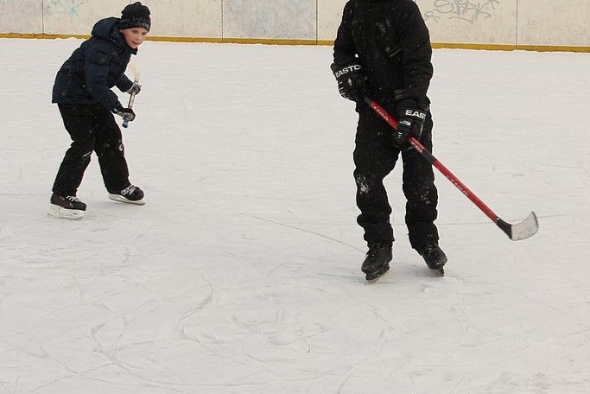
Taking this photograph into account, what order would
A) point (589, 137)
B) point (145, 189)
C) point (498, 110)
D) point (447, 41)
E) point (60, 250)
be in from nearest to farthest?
point (60, 250)
point (145, 189)
point (589, 137)
point (498, 110)
point (447, 41)

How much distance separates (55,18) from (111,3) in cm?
88

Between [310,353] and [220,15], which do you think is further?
[220,15]

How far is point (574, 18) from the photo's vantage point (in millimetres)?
14430

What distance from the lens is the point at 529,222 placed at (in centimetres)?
406

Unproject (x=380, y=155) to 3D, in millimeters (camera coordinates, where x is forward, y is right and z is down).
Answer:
(4045, 338, -165)

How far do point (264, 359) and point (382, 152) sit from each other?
1194 mm

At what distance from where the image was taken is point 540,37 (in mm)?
14525

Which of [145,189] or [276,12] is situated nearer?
[145,189]

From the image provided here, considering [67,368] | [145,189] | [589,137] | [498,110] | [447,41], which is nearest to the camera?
[67,368]

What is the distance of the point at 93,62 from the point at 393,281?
6.10ft

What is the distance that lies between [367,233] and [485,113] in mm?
4793

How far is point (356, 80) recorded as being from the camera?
13.1ft

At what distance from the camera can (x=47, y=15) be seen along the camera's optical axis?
51.7ft

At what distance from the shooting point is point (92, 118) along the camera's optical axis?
5172 millimetres

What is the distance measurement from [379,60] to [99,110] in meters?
1.78

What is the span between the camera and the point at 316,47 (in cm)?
1474

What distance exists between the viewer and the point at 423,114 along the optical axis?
12.7 feet

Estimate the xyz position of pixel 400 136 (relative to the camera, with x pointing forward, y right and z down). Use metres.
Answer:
(3.85, 0.40, -0.23)

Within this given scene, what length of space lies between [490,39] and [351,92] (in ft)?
36.5

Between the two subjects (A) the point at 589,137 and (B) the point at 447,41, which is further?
(B) the point at 447,41

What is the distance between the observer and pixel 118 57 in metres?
5.01

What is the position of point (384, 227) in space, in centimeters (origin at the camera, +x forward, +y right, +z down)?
(409, 36, 12)
